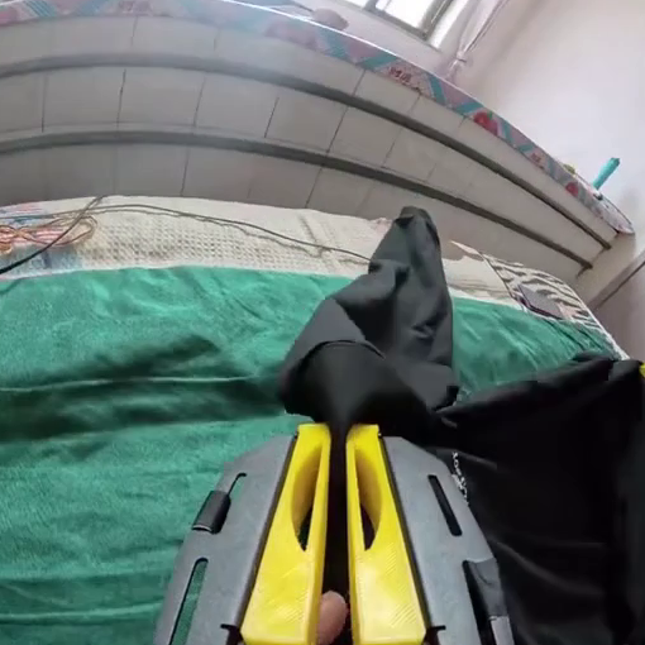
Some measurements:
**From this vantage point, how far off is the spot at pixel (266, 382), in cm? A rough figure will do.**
36 cm

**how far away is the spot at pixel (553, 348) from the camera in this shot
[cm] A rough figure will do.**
68 cm

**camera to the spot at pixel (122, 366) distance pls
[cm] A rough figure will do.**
31 cm

